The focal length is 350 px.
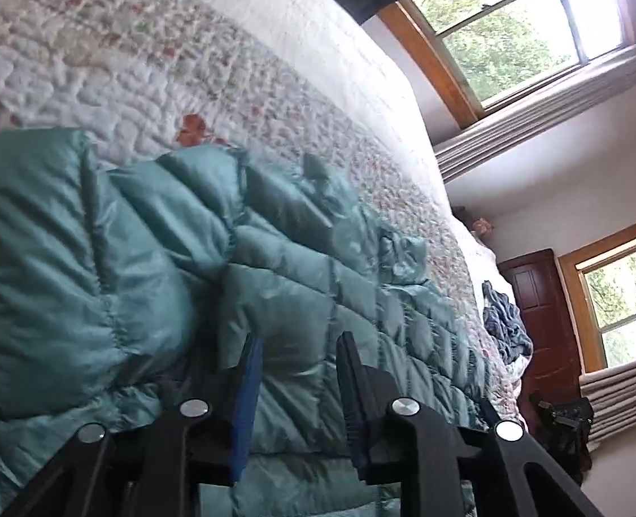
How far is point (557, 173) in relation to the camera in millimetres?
2401

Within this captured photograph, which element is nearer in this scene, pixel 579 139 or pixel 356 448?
pixel 356 448

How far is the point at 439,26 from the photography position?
1.621 m

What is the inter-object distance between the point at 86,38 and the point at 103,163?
0.118 metres

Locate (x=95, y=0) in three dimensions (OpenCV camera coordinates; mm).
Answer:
(-186, -220, 187)

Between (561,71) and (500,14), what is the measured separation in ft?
2.078

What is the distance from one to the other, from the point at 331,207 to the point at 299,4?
0.542 m

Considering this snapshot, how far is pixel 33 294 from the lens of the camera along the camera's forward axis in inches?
3.40

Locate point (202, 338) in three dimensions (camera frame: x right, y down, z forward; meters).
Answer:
(-0.054, 0.038, 0.155)

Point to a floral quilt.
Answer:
[18, 55]

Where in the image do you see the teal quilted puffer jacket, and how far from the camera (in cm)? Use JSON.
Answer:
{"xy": [35, 264], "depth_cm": 8.9}

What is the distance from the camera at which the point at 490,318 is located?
6.240 feet

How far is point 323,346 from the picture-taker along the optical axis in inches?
7.18

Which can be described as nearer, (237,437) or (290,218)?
(237,437)

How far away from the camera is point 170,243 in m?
0.148

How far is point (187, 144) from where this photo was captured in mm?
227

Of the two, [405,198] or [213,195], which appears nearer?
[213,195]

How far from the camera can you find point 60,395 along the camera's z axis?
0.087 meters

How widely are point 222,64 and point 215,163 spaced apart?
16.3 cm
